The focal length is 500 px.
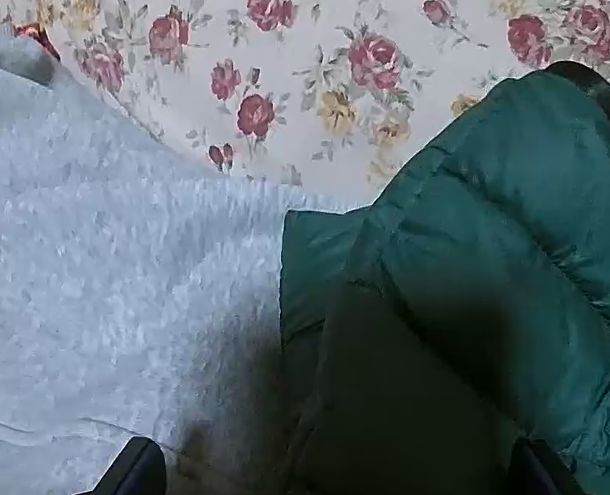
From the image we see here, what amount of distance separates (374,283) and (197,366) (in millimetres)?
71

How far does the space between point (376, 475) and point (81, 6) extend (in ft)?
0.959

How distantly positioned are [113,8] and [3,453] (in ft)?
0.774

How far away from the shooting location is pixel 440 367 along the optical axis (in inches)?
4.35

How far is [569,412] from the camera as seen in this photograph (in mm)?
109

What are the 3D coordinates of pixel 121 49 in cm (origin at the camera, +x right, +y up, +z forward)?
(-10.3, 11.4, 25.3)

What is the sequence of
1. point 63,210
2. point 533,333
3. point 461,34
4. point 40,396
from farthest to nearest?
point 461,34 → point 63,210 → point 40,396 → point 533,333

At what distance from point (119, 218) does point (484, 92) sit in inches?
6.92

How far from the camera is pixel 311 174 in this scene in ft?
0.796

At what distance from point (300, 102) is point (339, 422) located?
17.9 centimetres

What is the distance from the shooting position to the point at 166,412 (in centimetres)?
14.4

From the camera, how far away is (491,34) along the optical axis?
0.725ft

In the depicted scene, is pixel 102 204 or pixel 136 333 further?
pixel 102 204

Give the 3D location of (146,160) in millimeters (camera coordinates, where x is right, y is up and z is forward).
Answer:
(-71, 41, 215)

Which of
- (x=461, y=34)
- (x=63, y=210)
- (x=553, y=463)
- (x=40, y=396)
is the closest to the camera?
(x=553, y=463)

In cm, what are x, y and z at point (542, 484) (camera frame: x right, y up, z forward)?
(4.8, -4.6, 8.3)

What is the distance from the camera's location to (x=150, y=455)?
0.097 meters

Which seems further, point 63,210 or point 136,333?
point 63,210

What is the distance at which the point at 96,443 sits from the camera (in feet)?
0.426

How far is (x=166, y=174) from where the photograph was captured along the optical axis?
208mm

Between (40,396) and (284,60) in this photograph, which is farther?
(284,60)

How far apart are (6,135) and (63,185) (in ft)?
0.145

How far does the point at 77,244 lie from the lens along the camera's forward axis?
0.197 metres
